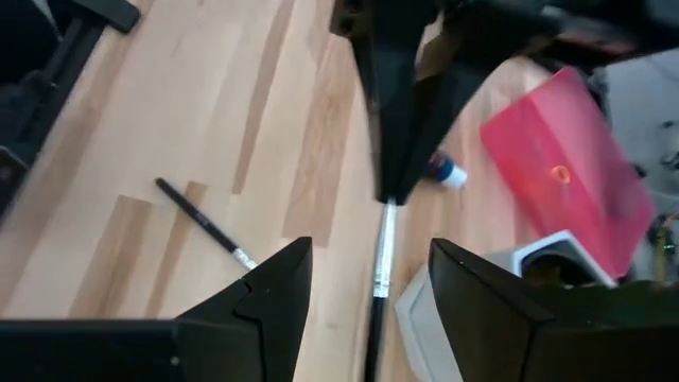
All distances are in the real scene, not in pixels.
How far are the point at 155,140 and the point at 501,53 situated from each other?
26.5cm

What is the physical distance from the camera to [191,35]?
32.2cm

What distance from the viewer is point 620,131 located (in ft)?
8.574

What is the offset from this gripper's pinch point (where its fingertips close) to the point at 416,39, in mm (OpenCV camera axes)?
(15, -69, 6)

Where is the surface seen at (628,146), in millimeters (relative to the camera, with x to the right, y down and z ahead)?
(2206, -345, 2605)

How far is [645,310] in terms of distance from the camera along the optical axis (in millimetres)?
194

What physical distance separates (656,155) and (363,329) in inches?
139.53

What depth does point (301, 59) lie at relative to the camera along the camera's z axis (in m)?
0.373

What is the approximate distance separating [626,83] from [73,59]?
3.792m

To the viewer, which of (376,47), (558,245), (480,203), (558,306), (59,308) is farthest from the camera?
(480,203)

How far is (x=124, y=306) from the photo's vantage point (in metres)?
0.243

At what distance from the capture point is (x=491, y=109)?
0.503 metres

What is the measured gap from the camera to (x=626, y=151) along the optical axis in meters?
2.567

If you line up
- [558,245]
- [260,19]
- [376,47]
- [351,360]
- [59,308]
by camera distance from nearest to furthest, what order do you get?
1. [376,47]
2. [59,308]
3. [558,245]
4. [351,360]
5. [260,19]

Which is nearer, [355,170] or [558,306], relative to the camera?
[558,306]

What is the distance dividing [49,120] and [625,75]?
3.862 metres

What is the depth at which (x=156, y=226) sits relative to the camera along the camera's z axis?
26.6 centimetres

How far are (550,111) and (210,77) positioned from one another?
1.670 ft

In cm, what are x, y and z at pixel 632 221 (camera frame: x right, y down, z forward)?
(43.7, 4.3, 50.9)

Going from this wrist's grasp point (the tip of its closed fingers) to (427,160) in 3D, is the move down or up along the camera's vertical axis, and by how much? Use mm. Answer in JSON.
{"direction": "up", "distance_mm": 31}

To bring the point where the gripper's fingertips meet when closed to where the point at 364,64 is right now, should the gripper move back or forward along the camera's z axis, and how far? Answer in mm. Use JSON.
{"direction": "forward", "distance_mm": 37}

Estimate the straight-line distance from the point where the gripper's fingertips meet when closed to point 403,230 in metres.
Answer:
0.272

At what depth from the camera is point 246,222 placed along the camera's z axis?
0.299 meters

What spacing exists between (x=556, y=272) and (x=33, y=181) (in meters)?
0.400

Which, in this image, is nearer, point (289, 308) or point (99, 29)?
point (289, 308)

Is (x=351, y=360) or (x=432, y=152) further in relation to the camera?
(x=351, y=360)

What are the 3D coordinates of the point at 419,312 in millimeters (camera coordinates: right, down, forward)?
(73, 109, 313)
